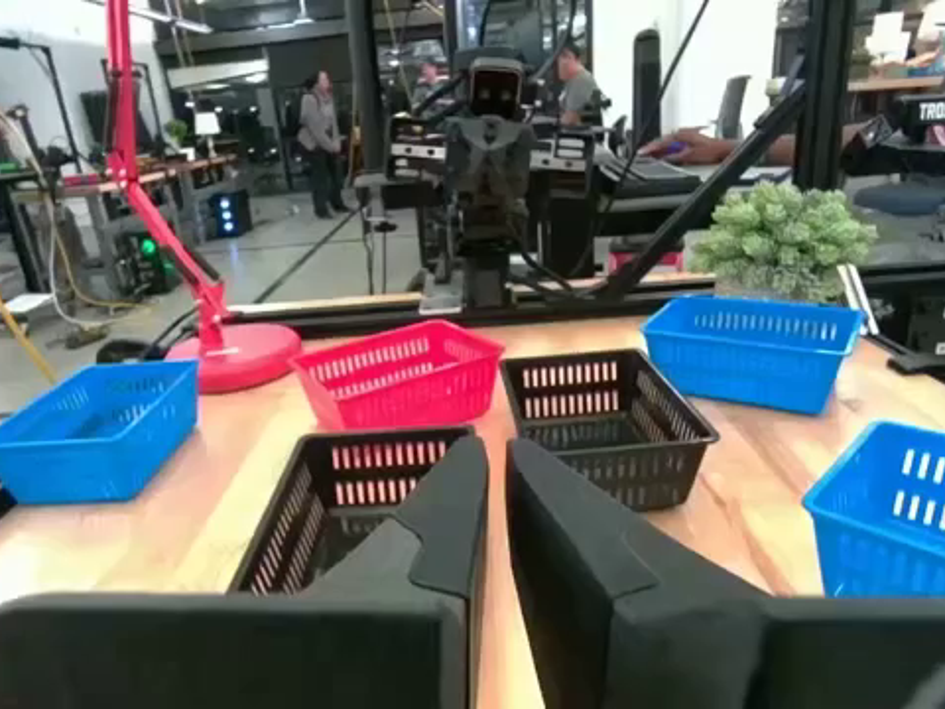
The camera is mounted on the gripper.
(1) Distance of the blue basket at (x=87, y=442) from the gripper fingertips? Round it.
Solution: 41 centimetres.
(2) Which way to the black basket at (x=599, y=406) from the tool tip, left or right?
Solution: Right.
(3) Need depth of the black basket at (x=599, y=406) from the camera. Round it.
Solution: 50 centimetres.
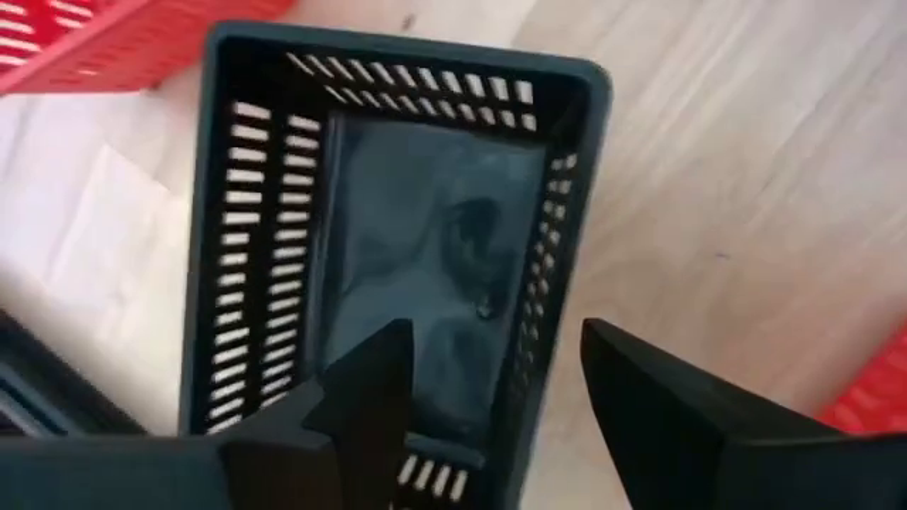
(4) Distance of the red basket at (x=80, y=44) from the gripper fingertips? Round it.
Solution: 16 centimetres.
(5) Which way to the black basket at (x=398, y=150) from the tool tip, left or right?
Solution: Left.
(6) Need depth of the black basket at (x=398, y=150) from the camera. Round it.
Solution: 16 centimetres.
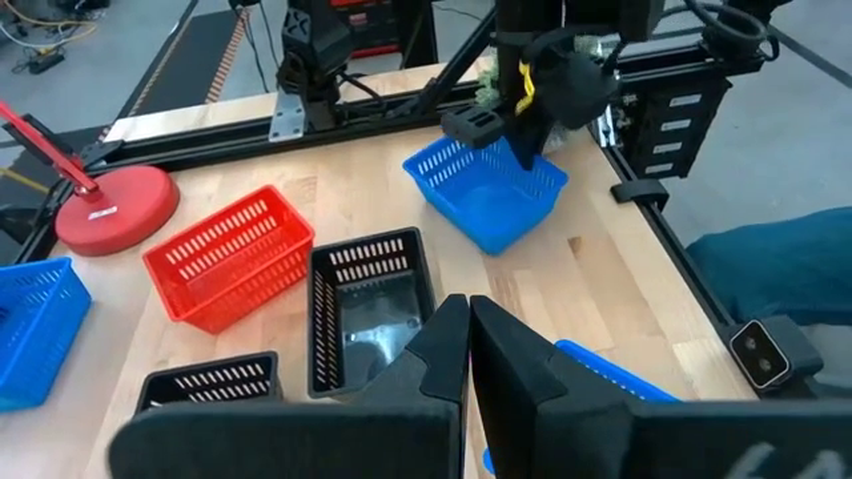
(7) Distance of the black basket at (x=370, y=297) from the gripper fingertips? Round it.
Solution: 34 centimetres.
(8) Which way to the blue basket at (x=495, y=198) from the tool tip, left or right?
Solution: Right.
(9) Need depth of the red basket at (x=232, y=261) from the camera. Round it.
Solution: 49 centimetres.
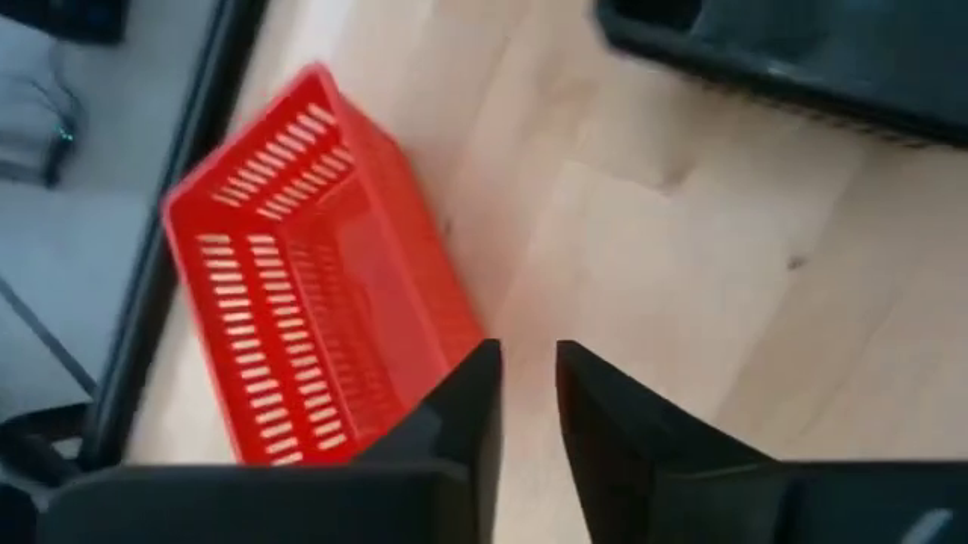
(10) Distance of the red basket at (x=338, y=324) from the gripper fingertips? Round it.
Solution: 16 centimetres.
